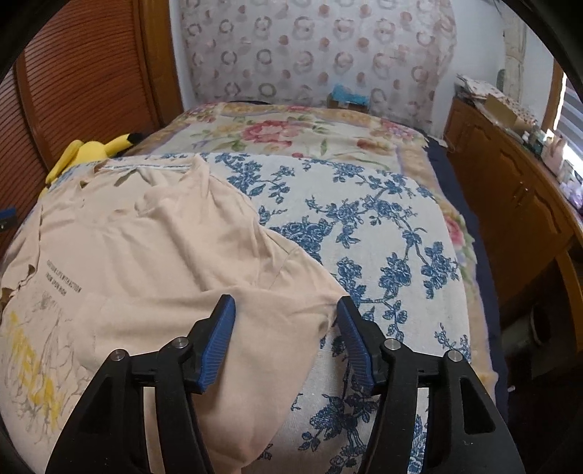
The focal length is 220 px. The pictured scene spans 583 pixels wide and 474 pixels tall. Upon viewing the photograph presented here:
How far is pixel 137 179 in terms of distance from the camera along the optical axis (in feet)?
0.753

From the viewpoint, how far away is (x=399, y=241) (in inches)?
6.42

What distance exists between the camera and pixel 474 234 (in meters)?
0.527

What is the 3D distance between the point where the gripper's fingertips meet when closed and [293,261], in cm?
2.9

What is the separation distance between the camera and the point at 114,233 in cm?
17.1

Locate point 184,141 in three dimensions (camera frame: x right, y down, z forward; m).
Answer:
(-0.455, -0.447, 0.856)

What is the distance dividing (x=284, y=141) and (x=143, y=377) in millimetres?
903

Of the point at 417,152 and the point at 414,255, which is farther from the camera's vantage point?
the point at 417,152

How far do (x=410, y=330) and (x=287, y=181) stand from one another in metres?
0.166

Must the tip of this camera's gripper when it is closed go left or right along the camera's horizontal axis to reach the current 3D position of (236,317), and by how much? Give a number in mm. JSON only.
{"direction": "left", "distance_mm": 29}

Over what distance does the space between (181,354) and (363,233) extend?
0.490 ft

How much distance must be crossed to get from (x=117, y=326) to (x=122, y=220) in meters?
0.112

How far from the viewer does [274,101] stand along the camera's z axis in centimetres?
169.7

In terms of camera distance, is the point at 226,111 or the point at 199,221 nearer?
the point at 199,221

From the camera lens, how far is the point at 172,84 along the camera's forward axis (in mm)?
1478

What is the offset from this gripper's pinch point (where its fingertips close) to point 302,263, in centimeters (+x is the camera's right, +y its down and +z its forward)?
(1.0, -2.3, 1.7)

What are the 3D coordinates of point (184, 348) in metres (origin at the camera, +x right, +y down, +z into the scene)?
(-0.039, 0.041, 0.073)

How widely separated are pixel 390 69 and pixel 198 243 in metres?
1.923

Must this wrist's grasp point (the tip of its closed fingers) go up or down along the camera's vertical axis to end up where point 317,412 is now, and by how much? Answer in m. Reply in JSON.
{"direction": "down", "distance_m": 0.055}

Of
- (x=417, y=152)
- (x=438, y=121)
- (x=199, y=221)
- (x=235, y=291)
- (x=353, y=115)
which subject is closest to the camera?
(x=235, y=291)

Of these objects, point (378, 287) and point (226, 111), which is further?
point (226, 111)

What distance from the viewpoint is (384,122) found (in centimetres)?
101.0

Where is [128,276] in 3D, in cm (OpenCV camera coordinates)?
(-12.4, 2.8, 14.4)

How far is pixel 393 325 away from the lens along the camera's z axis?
0.123 metres

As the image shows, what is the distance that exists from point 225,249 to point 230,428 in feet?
0.372

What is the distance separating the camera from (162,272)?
147mm

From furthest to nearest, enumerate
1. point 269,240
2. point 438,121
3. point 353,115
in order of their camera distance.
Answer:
1. point 438,121
2. point 353,115
3. point 269,240
